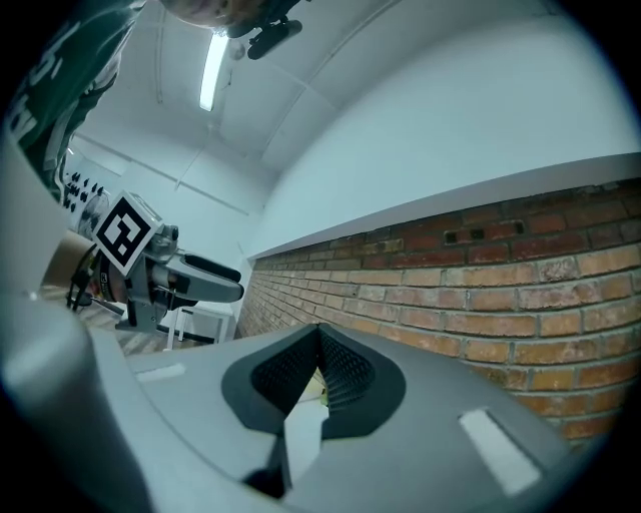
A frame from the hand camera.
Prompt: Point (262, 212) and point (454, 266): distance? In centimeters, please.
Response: Around 248.6 cm.

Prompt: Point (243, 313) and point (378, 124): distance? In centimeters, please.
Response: Around 226.3 cm.

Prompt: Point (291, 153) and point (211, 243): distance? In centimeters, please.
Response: Around 188.3 cm.

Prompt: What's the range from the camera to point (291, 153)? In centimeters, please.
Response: Around 218.5 cm.

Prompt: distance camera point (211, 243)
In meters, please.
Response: 1.958 m from the camera.

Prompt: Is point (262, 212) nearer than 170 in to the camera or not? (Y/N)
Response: Y

